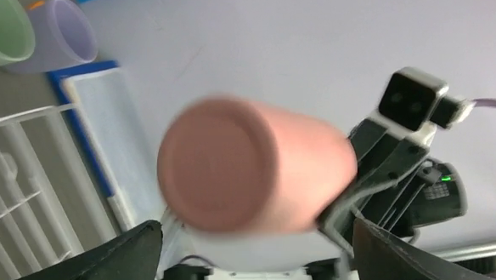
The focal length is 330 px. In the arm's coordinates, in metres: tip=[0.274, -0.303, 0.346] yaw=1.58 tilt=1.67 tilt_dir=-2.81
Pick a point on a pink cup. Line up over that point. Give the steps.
Pink cup: pixel (245, 166)
Where the gripper would land: (255, 226)
Gap right in the picture ≈ -0.028 m
Gap up in the picture ≈ 0.003 m
Picture right, in the arm's axes = (cos(yaw), sin(yaw)) = (cos(1.58), sin(1.58)) = (-0.009, 1.000)
Picture up, in the arm's axes = (-sin(yaw), cos(yaw)) = (-1.000, -0.009)
Move = gap right · picture right + gap up · picture up = -0.028 · (-0.009, 1.000) + 0.003 · (-1.000, -0.009) = (-0.003, -0.028) m
Goal = tip + move = (0.274, -0.303) + (-0.003, -0.028) = (0.271, -0.331) m
Length of the move = √((-0.003)² + (-0.028)²) = 0.028 m
Lined up already (within 0.02 m)? 0.028 ≥ 0.02, so no
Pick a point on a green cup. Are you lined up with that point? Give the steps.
Green cup: pixel (6, 38)
Where the gripper would land: (255, 226)
Gap right in the picture ≈ -0.129 m
Gap up in the picture ≈ 0.244 m
Picture right, in the arm's axes = (cos(yaw), sin(yaw)) = (cos(1.58), sin(1.58)) = (-0.009, 1.000)
Picture up, in the arm's axes = (-sin(yaw), cos(yaw)) = (-1.000, -0.009)
Move = gap right · picture right + gap up · picture up = -0.129 · (-0.009, 1.000) + 0.244 · (-1.000, -0.009) = (-0.243, -0.131) m
Goal = tip + move = (0.274, -0.303) + (-0.243, -0.131) = (0.031, -0.434) m
Length of the move = √((-0.243)² + (-0.131)²) = 0.276 m
Lined up (within 0.02 m)? 0.276 ≥ 0.02, so no
